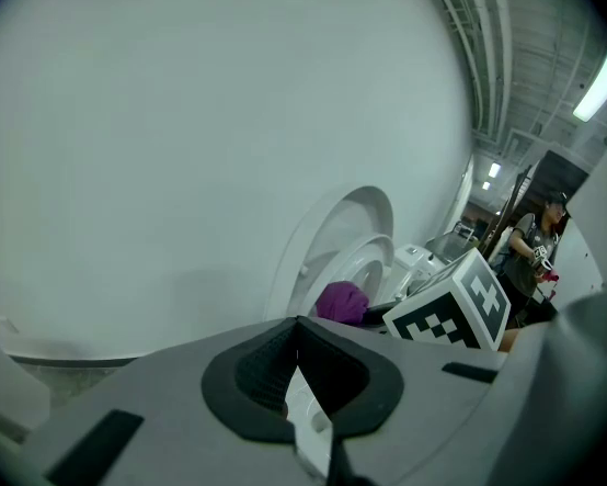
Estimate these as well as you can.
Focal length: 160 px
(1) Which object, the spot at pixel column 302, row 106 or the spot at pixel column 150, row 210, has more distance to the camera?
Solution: spot at pixel column 302, row 106
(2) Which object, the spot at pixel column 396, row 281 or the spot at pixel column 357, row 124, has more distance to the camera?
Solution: spot at pixel column 396, row 281
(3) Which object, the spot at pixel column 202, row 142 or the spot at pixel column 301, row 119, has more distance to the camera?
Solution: spot at pixel column 301, row 119
